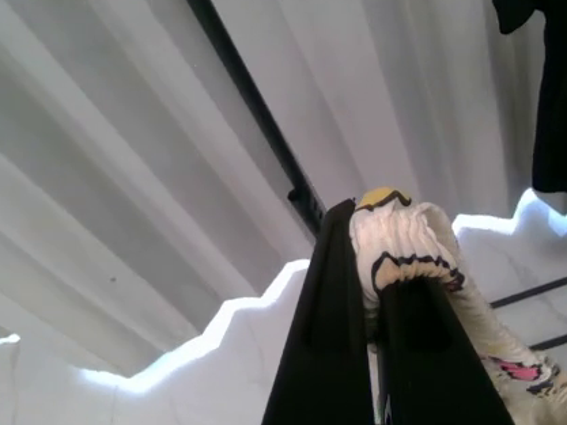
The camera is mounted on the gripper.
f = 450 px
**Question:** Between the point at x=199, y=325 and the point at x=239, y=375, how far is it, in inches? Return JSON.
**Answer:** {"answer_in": 9.4}

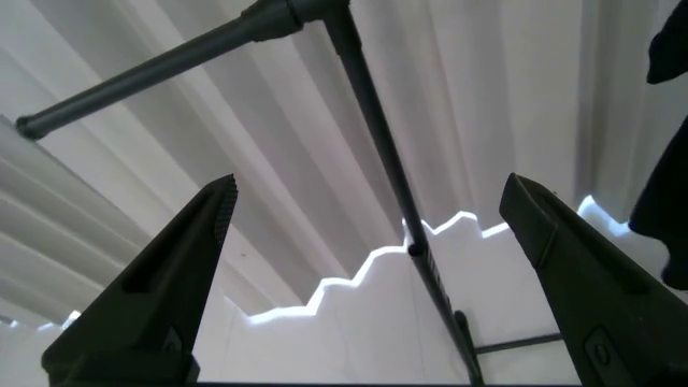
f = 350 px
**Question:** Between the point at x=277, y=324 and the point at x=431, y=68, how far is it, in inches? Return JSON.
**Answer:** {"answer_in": 40.9}

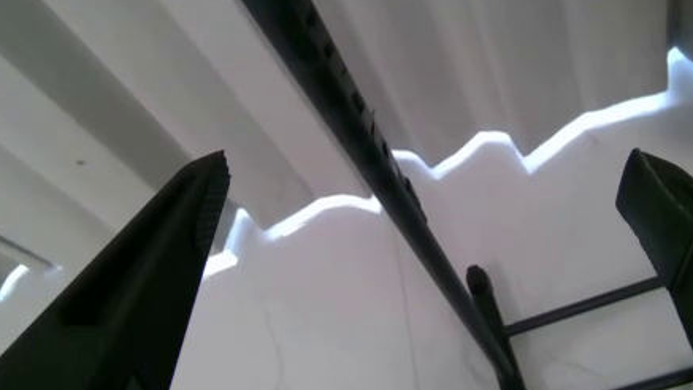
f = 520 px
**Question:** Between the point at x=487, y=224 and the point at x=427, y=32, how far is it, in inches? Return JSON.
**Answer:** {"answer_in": 14.2}

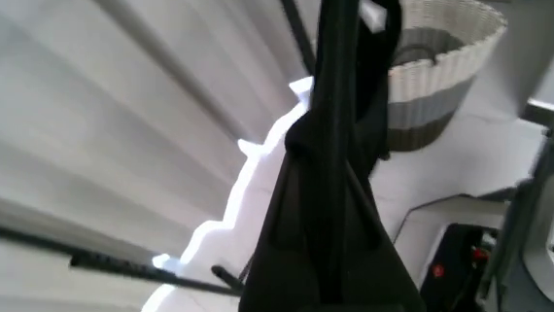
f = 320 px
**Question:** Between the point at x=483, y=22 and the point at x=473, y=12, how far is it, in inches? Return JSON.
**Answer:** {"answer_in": 1.6}

